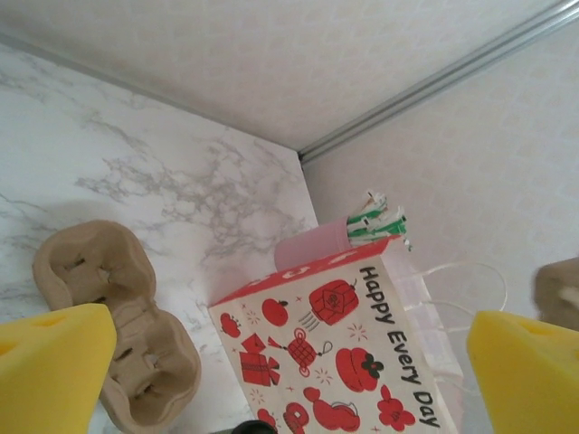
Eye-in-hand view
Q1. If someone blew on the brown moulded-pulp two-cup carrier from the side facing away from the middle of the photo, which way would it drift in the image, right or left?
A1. Right.

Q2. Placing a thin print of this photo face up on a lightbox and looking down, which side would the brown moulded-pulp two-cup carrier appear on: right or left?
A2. Left.

